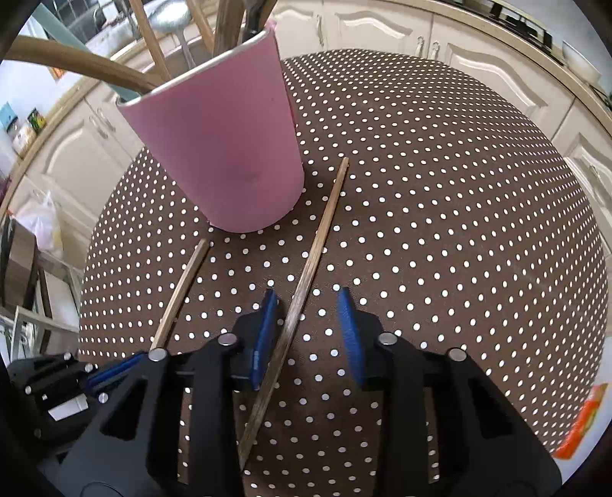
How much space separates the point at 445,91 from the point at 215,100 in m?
0.283

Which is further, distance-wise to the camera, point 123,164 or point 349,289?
point 123,164

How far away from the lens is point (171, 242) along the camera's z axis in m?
0.165

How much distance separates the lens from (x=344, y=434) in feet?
0.326

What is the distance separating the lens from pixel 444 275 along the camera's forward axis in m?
0.132

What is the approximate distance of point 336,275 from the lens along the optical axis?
0.463 ft

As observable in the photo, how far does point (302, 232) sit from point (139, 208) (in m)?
0.166

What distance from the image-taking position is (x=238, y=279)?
14.7 centimetres

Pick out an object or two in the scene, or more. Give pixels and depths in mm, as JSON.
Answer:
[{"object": "brown polka-dot worktop", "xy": [459, 229], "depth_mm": 144}, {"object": "pink cup", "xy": [225, 152], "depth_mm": 99}]

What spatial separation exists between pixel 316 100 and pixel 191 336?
9.61 inches

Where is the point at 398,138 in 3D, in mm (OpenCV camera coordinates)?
(80, -86, 185)

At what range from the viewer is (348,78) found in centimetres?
23.8

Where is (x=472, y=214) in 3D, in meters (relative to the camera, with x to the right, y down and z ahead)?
(0.125, -0.017, 0.147)

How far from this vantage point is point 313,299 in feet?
0.448

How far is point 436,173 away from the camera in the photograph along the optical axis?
0.166 m

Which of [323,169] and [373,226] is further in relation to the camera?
[323,169]

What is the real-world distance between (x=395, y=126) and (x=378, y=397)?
21.6 cm

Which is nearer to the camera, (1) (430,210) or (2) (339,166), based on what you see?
(1) (430,210)
